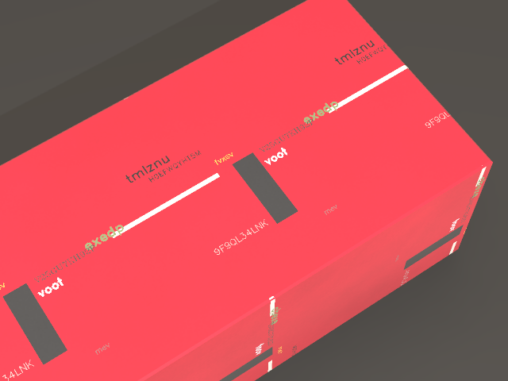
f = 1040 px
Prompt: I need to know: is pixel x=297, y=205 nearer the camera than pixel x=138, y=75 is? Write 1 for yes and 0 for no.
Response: 1

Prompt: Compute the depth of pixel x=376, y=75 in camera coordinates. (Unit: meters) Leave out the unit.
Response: 0.357

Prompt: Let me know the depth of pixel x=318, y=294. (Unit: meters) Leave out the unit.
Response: 0.341

